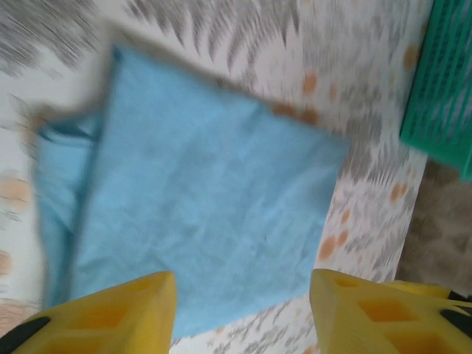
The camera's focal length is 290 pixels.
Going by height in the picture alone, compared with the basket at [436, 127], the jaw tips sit lower.
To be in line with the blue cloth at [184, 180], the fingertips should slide 4 cm left.
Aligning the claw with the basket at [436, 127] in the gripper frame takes 29 cm right and 4 cm down.
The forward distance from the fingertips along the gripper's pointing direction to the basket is 34 cm.
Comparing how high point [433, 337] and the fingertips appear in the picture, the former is lower.
